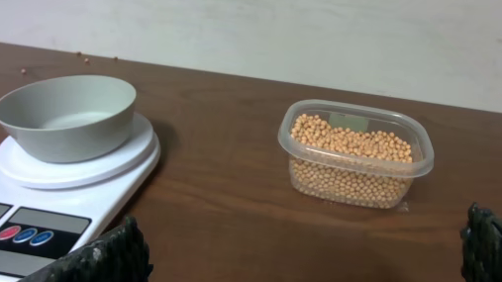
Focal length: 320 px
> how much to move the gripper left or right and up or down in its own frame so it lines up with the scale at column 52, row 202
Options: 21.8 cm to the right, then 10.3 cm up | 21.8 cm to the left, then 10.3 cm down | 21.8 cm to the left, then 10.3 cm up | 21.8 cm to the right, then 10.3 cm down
21.8 cm to the left, then 10.3 cm down
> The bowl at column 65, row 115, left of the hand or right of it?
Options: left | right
left
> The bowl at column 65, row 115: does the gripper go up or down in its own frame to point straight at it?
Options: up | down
down
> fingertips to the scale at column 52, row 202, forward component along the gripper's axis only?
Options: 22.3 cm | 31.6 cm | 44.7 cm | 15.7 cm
15.7 cm
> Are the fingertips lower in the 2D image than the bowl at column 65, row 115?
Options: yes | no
yes
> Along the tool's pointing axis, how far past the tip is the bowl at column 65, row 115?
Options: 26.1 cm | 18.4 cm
26.1 cm
